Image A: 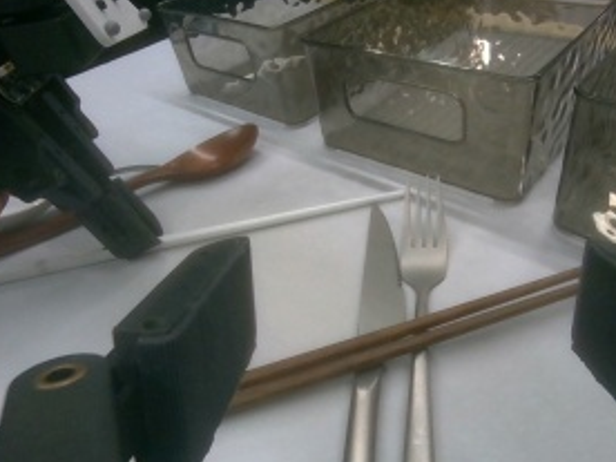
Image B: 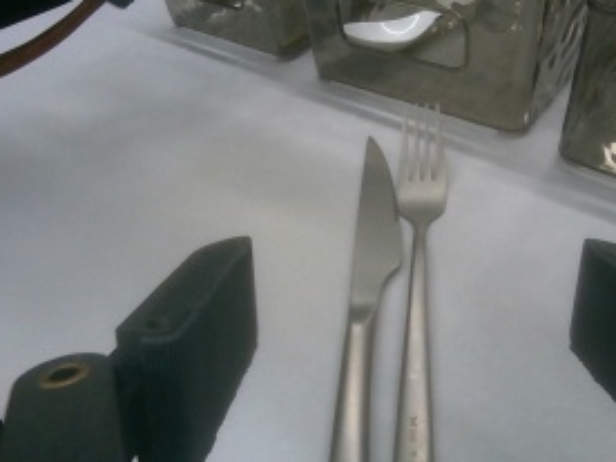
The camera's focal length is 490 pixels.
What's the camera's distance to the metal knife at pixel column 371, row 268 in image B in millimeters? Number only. 206
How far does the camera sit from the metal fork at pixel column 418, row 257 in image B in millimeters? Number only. 207
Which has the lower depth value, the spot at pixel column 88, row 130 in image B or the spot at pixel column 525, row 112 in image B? spot at pixel column 525, row 112 in image B
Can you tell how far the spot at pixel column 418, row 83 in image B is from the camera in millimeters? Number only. 272
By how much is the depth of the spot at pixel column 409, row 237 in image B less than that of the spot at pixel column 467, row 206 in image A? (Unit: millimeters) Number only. 54
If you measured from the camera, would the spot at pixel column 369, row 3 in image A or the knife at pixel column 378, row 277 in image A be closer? knife at pixel column 378, row 277 in image A
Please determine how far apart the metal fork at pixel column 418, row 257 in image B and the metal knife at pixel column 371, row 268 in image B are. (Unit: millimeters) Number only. 21
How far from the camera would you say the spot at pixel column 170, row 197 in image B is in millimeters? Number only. 272
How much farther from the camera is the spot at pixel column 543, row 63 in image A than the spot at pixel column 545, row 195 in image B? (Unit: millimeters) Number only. 174
